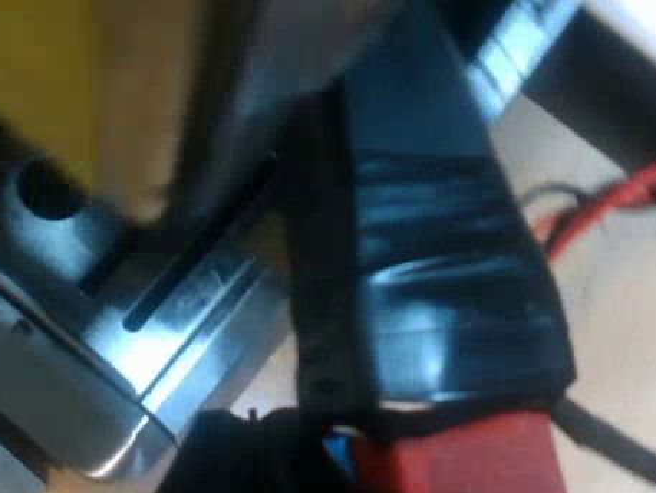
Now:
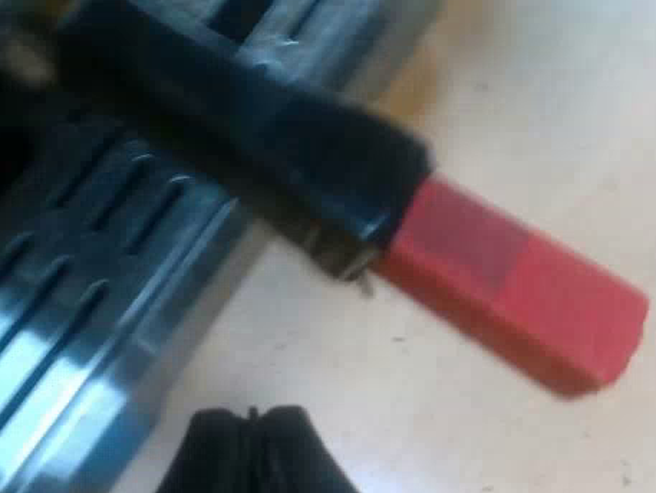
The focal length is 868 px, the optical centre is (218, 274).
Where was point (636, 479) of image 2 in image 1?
out of view
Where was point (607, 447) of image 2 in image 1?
out of view
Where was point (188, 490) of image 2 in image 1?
on the gripper
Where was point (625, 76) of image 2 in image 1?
out of view
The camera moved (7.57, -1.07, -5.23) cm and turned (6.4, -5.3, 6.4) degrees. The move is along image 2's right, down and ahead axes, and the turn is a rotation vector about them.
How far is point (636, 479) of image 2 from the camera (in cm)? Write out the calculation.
Same point in image 1: out of view, so can't triangulate
Depth by eye ≈ 34.6 cm
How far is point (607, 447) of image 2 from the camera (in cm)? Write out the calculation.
Same point in image 1: out of view, so can't triangulate
Depth by eye ≈ 35.0 cm
